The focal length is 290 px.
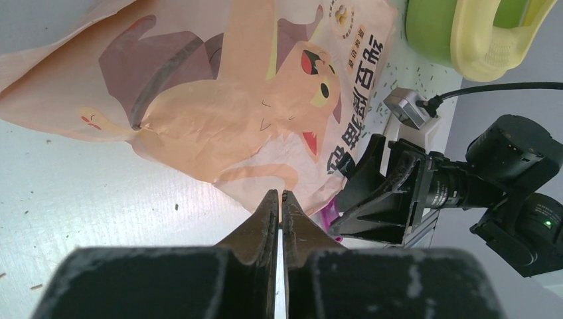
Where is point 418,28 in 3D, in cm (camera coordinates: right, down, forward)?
(18.0, -17.5, 37.7)

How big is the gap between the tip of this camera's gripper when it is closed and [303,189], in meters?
0.110

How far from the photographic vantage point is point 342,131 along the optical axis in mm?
250

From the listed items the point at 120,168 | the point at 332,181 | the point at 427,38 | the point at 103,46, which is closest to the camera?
the point at 103,46

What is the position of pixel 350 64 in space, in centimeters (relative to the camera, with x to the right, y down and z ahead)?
(6.3, -8.9, 26.2)

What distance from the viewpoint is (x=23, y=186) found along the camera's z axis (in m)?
0.172

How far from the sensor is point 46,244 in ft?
0.621

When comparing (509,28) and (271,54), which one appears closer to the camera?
(271,54)

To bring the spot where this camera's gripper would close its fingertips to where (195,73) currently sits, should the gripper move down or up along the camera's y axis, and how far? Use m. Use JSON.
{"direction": "up", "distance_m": 0.067}

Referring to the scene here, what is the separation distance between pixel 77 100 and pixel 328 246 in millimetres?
152

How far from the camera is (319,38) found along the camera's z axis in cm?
22.3

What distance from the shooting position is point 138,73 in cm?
15.0

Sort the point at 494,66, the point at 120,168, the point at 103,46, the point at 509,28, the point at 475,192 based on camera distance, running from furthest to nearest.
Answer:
the point at 509,28 → the point at 494,66 → the point at 475,192 → the point at 120,168 → the point at 103,46

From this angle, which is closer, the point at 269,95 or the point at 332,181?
the point at 269,95

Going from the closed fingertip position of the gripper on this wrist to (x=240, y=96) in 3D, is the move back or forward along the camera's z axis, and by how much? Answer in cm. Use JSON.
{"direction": "forward", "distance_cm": 3.0}

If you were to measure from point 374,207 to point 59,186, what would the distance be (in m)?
0.273

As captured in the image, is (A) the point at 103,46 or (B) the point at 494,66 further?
(B) the point at 494,66

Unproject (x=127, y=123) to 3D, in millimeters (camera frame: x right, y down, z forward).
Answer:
(-85, -20, 155)

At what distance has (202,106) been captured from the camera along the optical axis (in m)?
0.168

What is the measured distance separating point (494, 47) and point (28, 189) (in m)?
0.531

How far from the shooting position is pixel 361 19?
26.6 cm

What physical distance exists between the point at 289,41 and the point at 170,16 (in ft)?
0.251

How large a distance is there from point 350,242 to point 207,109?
371 millimetres

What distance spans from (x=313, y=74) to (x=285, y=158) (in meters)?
0.067

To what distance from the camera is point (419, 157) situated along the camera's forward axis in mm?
278

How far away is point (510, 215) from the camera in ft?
0.981

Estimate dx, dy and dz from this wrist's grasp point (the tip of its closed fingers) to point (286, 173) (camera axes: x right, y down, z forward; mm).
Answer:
(4, -7, 85)
